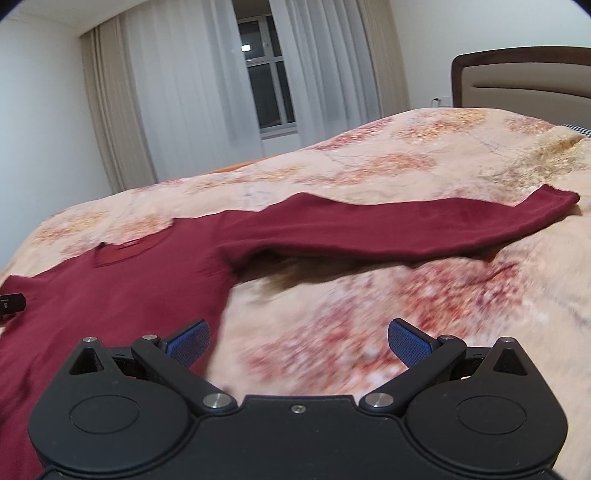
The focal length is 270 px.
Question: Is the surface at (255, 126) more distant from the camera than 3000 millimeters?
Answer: No.

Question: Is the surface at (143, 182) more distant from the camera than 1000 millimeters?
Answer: Yes.

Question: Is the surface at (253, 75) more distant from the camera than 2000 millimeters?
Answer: Yes.

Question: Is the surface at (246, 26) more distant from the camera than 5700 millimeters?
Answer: No.

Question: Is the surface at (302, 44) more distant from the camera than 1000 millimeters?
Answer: Yes.

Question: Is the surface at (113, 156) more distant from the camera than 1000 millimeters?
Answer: Yes.

